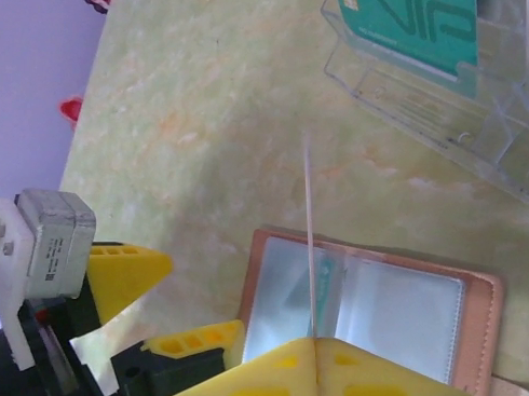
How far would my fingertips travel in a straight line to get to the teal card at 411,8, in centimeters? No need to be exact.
Close to 14 cm.
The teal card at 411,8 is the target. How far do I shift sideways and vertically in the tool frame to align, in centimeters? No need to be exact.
You'd move 4 cm to the right and 7 cm up.
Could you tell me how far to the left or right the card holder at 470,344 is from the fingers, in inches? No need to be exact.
Should be 3 in to the right.
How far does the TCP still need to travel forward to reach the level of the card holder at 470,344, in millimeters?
Something like 69 mm.
